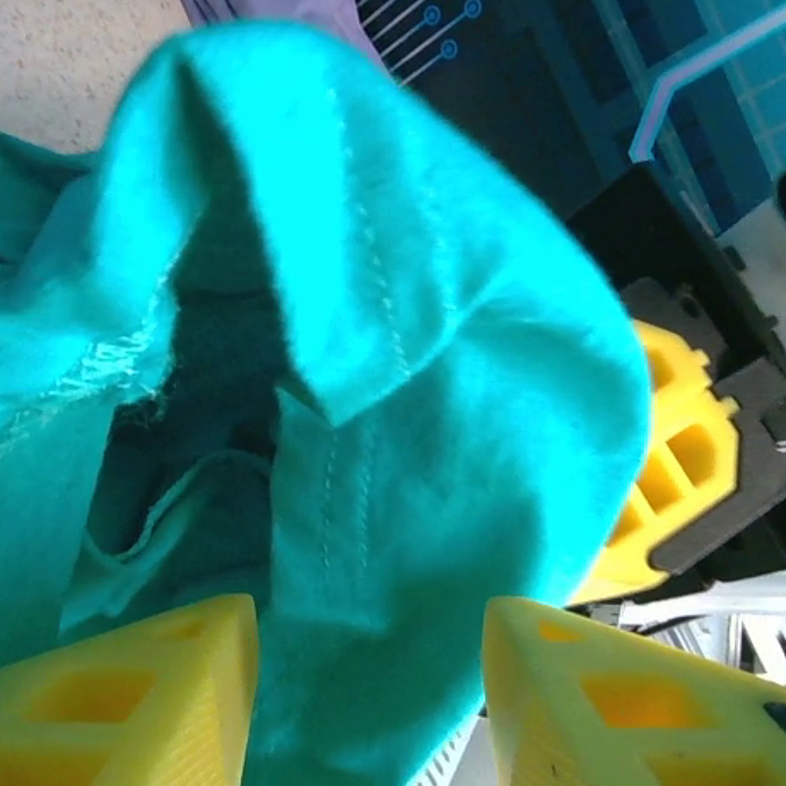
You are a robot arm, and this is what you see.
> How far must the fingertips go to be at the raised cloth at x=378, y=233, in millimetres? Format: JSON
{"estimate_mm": 58}
